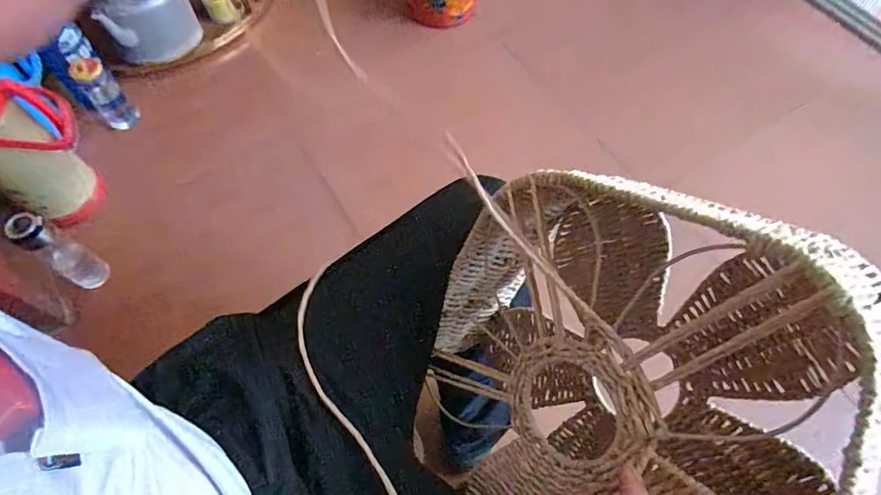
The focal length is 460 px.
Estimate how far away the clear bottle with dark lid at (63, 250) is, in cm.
88.2
